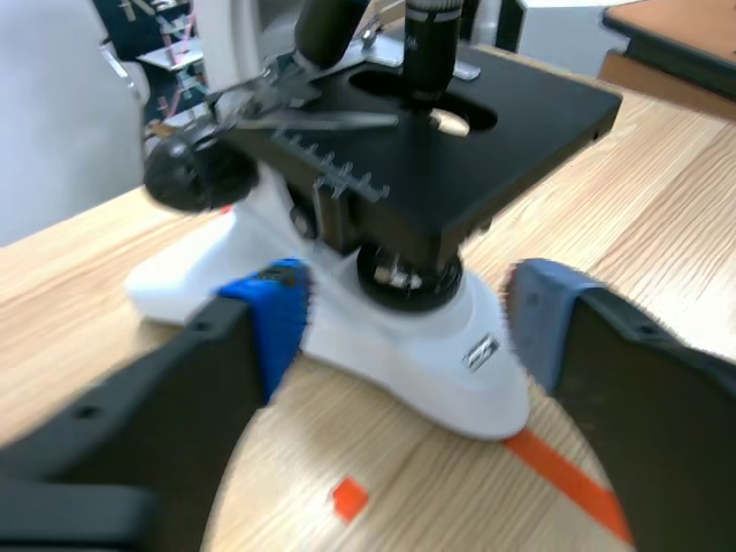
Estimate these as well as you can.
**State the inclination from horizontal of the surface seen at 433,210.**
2 deg

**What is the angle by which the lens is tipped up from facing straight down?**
44 deg

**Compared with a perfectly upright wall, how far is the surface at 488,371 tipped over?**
61 deg

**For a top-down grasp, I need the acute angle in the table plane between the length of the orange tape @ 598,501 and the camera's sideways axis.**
45 deg

